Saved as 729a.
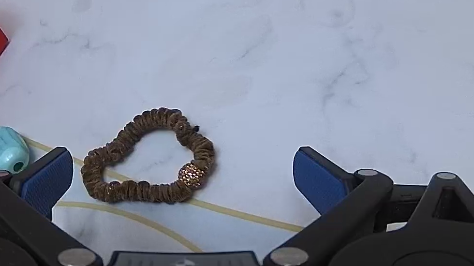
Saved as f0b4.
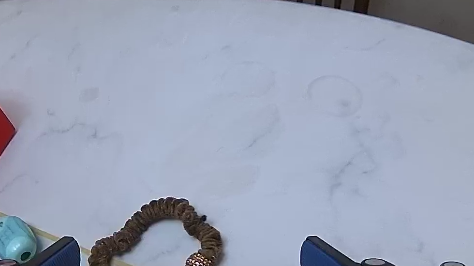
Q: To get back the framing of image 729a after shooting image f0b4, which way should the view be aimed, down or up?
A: Down.
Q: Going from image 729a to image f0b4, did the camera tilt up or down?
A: Up.
